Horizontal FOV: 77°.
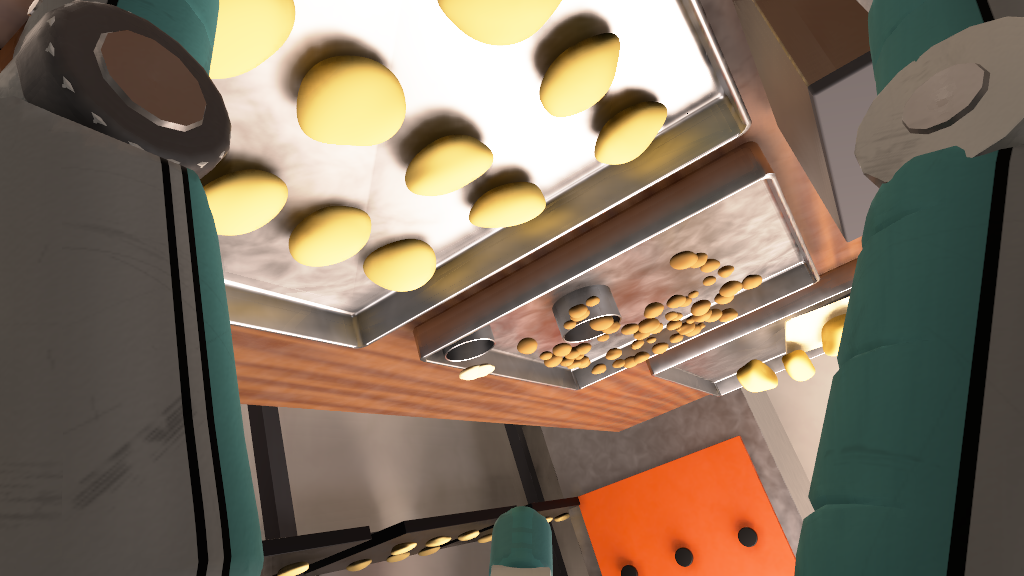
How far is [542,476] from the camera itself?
3.82 meters

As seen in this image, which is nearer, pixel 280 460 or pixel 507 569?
pixel 507 569

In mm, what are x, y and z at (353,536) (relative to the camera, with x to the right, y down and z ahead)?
(-400, 628, 1615)

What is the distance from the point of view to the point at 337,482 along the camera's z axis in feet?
8.16

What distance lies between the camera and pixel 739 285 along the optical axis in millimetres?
1069

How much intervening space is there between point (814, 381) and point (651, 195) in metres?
2.77

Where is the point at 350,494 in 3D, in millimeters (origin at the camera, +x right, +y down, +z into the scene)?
(-635, 813, 2515)

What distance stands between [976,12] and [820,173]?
56.4 cm

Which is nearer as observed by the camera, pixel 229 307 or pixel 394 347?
pixel 229 307

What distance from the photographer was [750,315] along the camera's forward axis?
1451mm

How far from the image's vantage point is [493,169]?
0.67m

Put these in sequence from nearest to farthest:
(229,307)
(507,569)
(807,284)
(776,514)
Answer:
(507,569)
(229,307)
(807,284)
(776,514)

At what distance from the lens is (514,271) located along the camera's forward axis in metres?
0.92

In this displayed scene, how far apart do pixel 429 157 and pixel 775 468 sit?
2297mm

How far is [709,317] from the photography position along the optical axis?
1.17 m

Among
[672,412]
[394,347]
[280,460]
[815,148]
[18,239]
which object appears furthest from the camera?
[672,412]

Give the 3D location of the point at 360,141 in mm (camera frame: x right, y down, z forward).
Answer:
(-122, -118, 516)

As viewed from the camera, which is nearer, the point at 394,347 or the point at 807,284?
the point at 394,347

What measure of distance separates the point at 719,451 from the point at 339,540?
1568 millimetres

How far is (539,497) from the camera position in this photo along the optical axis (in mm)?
3010

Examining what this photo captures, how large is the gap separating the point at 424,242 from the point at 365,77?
28.8 centimetres

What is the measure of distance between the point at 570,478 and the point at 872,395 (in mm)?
2925

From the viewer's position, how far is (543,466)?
382.8 cm
